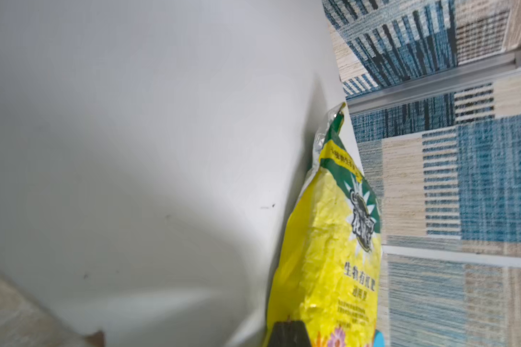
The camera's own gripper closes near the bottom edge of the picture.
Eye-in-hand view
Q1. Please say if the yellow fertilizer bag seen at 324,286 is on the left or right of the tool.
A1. Right.

